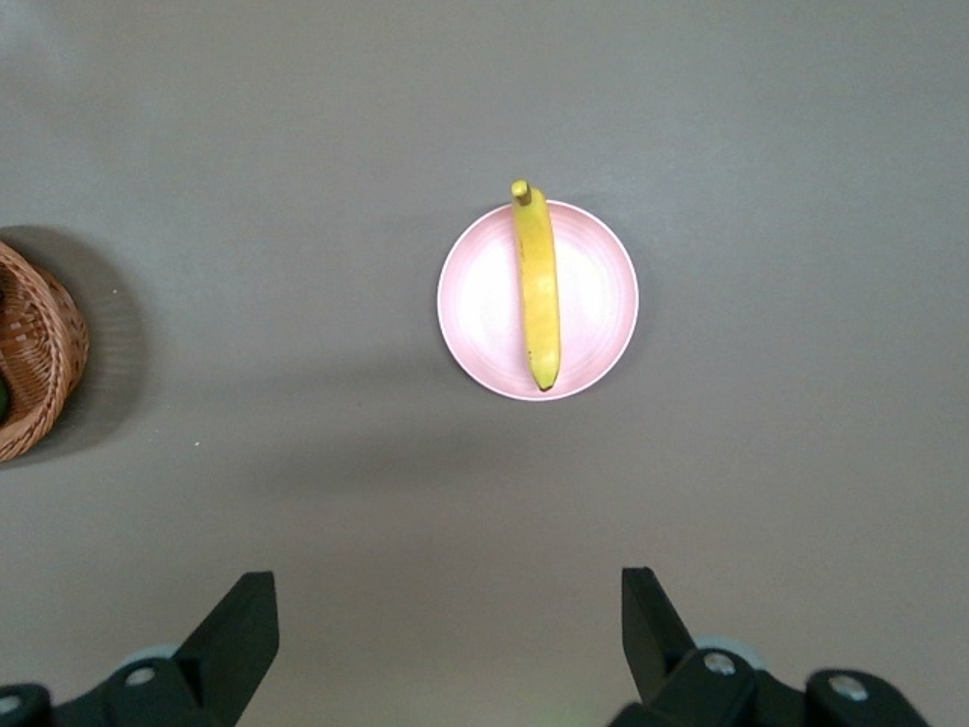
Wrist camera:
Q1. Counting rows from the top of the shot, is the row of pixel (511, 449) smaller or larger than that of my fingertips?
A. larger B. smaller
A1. B

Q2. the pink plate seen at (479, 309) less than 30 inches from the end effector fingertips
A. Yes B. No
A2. A

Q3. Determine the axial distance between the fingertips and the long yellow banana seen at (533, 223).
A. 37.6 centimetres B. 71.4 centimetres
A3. A

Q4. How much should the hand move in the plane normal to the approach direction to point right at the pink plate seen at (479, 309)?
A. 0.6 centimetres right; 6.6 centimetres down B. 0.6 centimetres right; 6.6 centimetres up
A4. B

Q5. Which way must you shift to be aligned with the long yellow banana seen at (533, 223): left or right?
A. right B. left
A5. A

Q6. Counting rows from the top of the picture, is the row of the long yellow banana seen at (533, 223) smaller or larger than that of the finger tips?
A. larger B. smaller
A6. B

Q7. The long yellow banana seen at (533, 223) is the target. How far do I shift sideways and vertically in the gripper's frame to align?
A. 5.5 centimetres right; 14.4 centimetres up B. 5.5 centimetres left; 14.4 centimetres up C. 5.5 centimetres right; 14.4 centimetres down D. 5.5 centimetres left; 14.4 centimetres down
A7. A

